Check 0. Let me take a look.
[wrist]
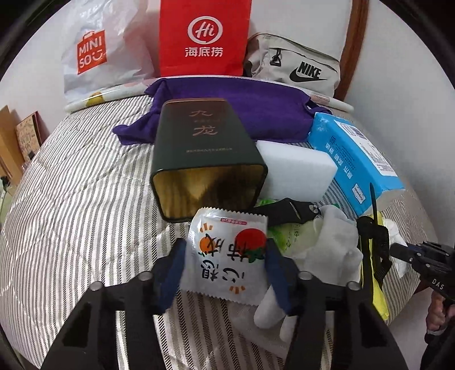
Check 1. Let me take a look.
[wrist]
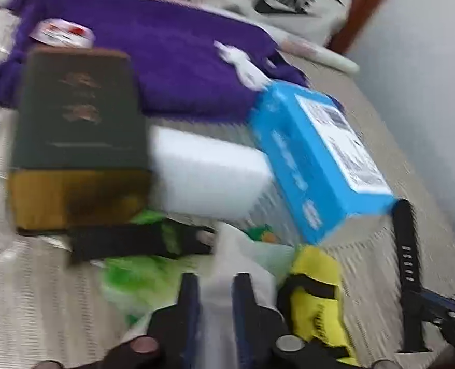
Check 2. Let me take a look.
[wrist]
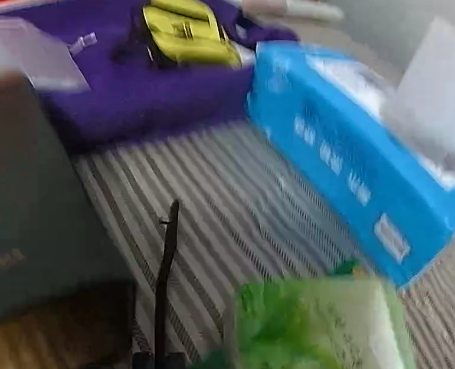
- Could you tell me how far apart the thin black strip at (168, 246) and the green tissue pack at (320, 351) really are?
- ~82 millimetres.
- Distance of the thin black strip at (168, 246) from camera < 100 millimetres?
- No.
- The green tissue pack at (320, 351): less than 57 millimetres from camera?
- No.
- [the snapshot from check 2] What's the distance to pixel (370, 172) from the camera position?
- ~176 millimetres.
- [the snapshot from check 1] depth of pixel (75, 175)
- ~141 millimetres.
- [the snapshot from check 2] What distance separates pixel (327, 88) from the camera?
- ~194 millimetres.
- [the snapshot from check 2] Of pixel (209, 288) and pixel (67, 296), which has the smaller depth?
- Pixel (67, 296).
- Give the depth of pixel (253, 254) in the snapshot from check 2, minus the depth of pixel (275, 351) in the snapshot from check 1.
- 100 millimetres.
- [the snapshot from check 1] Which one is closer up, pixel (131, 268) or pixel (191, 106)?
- Pixel (131, 268).
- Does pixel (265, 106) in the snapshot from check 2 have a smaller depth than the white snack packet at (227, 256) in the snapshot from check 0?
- No.
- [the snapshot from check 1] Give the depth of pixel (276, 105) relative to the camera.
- ~291 millimetres.
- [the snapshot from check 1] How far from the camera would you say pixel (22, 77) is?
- ~165 millimetres.
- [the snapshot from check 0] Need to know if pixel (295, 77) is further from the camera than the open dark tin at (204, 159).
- Yes.
